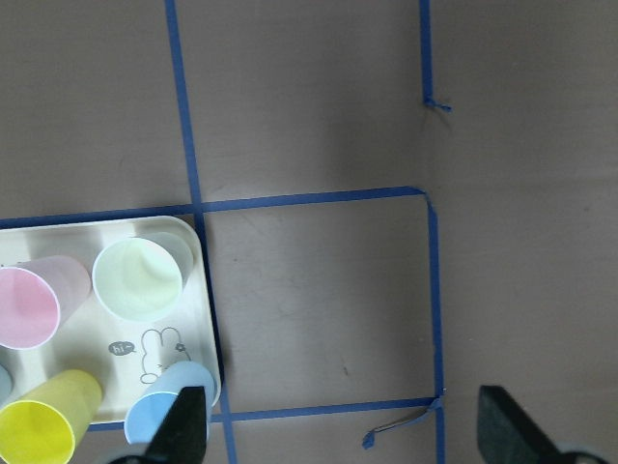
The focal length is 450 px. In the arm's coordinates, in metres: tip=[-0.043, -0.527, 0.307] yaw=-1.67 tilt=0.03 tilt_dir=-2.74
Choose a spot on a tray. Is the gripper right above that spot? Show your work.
Tray: at (126, 353)
Spot straight below the gripper: (321, 248)
Gap right in the picture ≈ -0.215 m
Gap up in the picture ≈ -0.111 m
Picture right, in the arm's axes = (cos(yaw), sin(yaw)) = (cos(-1.67), sin(-1.67)) = (-0.099, -0.995)
Picture up, in the arm's axes = (-sin(yaw), cos(yaw)) = (0.995, -0.099)
Move = gap right × picture right + gap up × picture up = -0.215 × (-0.099, -0.995) + (-0.111) × (0.995, -0.099) = (-0.089, 0.225) m
Goal = tip + move = (-0.043, -0.527) + (-0.089, 0.225) = (-0.132, -0.302) m
Length of the move = √((-0.089)² + 0.225²) = 0.242 m
Lined up (within 0.02 m)? 0.242 ≥ 0.02, so no
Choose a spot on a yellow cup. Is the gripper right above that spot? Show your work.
Yellow cup: at (43, 425)
Spot straight below the gripper: (321, 248)
Gap right in the picture ≈ -0.289 m
Gap up in the picture ≈ -0.172 m
Picture right, in the arm's axes = (cos(yaw), sin(yaw)) = (cos(-1.67), sin(-1.67)) = (-0.099, -0.995)
Picture up, in the arm's axes = (-sin(yaw), cos(yaw)) = (0.995, -0.099)
Move = gap right × picture right + gap up × picture up = -0.289 × (-0.099, -0.995) + (-0.172) × (0.995, -0.099) = (-0.143, 0.305) m
Goal = tip + move = (-0.043, -0.527) + (-0.143, 0.305) = (-0.186, -0.222) m
Length of the move = √((-0.143)² + 0.305²) = 0.337 m
Lined up (within 0.02 m)? 0.337 ≥ 0.02, so no
